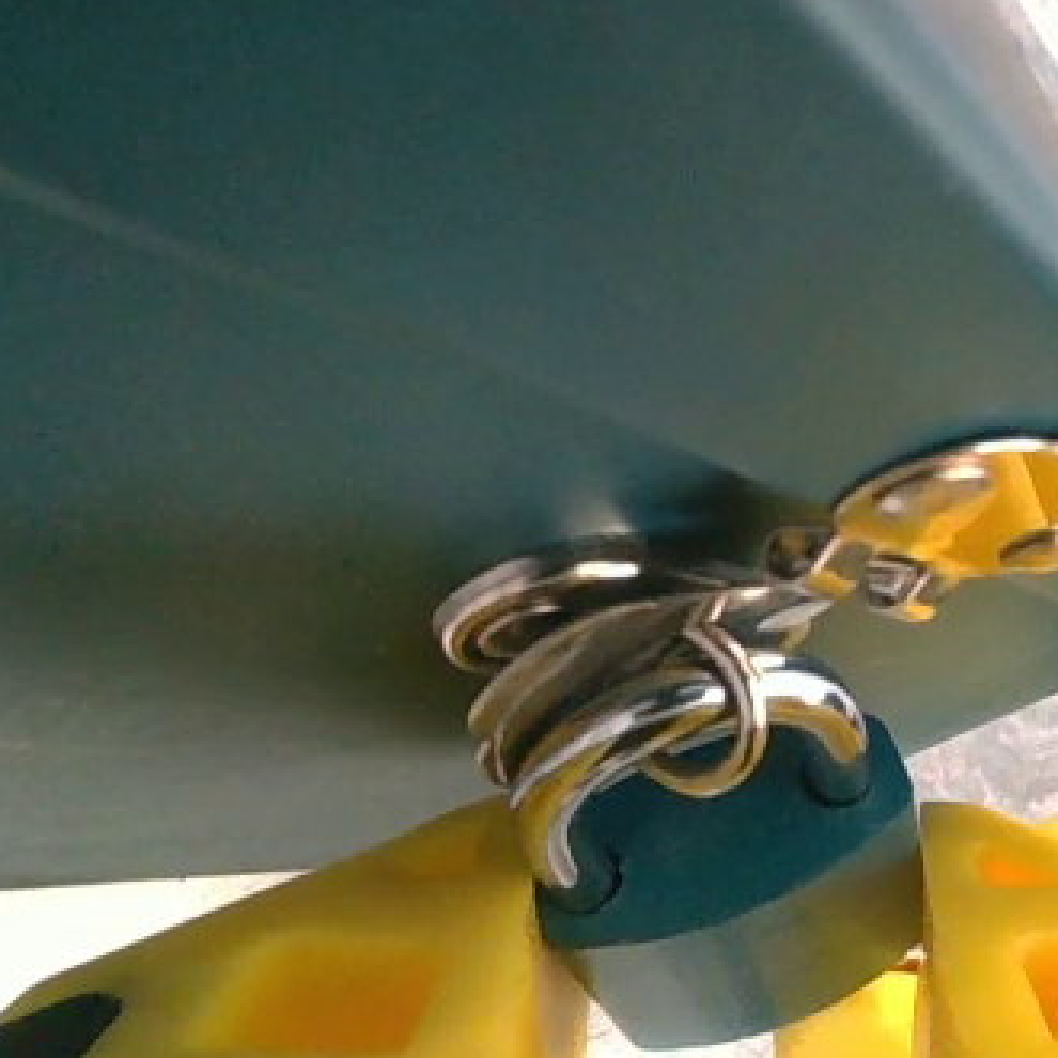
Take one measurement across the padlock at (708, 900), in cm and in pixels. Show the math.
Physical span: about 2.3 cm
Endpoints: (566, 963), (915, 810)
Span in the image = sqrt((915 - 566)^2 + (963 - 810)^2) = 381 px
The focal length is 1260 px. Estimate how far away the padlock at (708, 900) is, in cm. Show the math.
Depth = focal length * physical span / span in the image = 1260 * 2.3 / 381 = 7.6 cm
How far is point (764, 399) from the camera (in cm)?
5.5
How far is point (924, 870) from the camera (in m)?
0.078
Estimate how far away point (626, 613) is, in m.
0.070
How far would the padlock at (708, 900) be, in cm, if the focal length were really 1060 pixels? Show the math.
Depth = focal length * physical span / span in the image = 1060 * 2.3 / 381 = 6.4 cm
